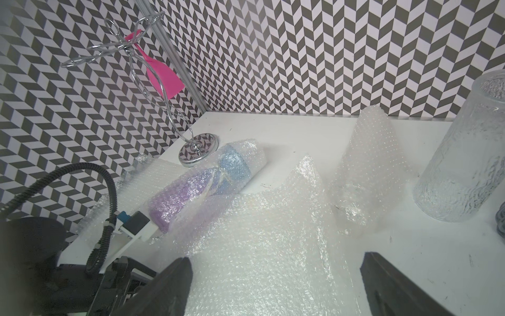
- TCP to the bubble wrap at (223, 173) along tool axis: 28.3 cm.
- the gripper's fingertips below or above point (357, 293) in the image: Above.
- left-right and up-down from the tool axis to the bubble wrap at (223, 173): Left by 8.2 cm, down by 11.4 cm.
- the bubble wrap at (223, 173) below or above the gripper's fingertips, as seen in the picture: Above.
